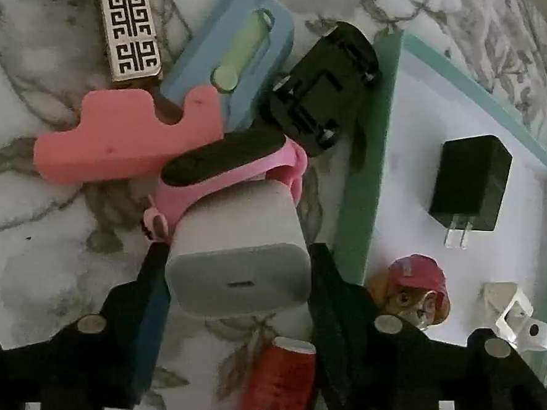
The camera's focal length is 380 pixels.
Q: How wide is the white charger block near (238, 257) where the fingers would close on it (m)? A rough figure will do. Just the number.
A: 0.04
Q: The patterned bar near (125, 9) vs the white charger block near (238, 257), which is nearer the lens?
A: white charger block
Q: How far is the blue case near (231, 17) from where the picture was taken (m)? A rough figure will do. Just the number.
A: 0.15
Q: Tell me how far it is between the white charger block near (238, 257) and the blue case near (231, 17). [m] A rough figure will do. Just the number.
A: 0.10
